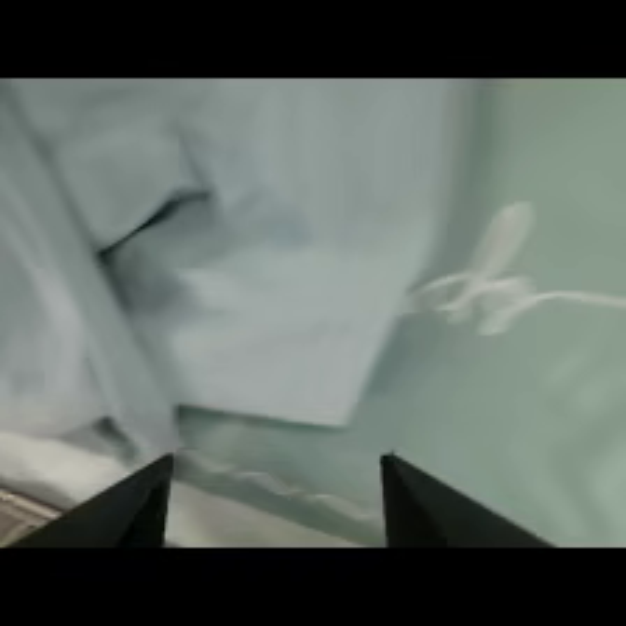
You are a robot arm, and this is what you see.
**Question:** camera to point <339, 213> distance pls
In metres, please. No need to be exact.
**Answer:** 0.22

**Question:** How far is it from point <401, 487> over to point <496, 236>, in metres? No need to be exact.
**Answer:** 0.09

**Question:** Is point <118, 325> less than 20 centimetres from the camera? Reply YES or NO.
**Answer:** NO

